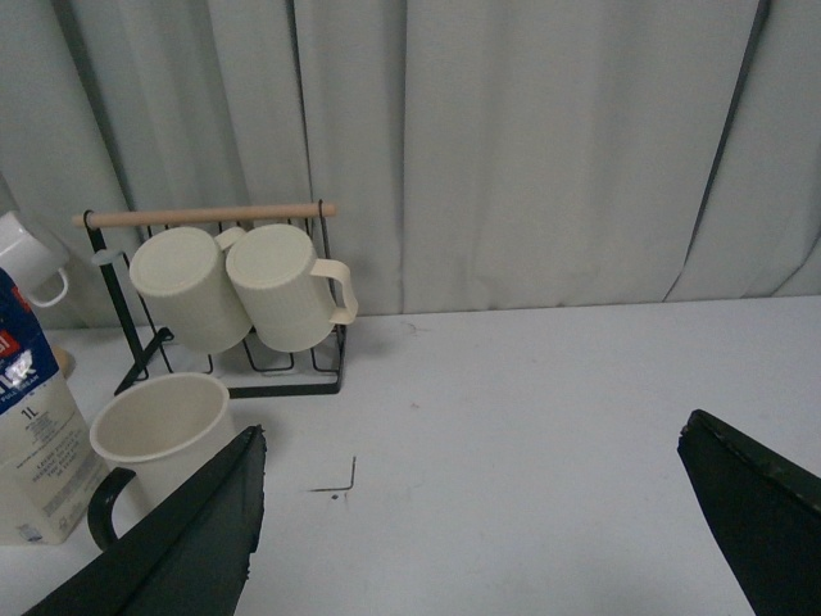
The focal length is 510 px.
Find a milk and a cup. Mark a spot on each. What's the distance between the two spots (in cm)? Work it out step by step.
Milk: pixel (28, 430), depth ≈ 34.0 cm
Cup: pixel (160, 430), depth ≈ 41.0 cm
Difference across the image ≈ 5.7 cm
Depth difference = 41.0 − 34.0 = 7.0 cm
Distance = √(difference across the image² + depth difference²) = √(5.7² + 7.0²) = 9.0 cm
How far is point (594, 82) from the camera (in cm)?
49.2
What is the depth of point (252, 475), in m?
0.09
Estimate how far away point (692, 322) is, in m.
0.63
